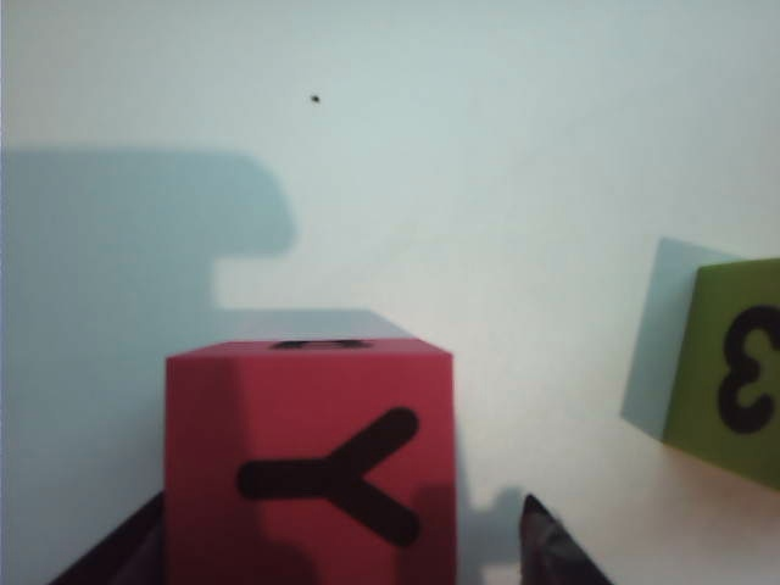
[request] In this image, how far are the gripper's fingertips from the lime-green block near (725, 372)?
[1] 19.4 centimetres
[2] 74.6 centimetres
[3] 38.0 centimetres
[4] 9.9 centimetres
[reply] 4
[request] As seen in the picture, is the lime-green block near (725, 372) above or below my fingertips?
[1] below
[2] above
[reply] 2
